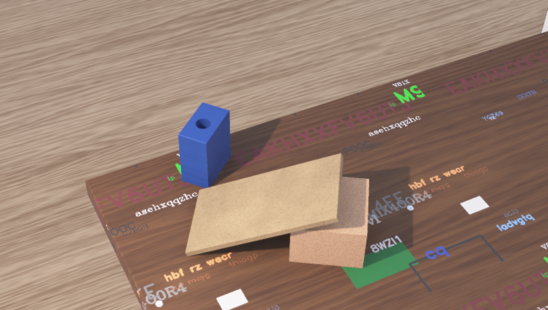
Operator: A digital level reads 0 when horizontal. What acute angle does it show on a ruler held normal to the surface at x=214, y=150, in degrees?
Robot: 0 degrees
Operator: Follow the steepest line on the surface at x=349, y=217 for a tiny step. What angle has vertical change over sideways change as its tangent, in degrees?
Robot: 0 degrees
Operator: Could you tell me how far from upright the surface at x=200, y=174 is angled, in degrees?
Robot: 0 degrees
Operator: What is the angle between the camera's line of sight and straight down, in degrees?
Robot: 46 degrees
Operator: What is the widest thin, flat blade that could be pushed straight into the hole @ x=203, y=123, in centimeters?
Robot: 1.8 centimeters
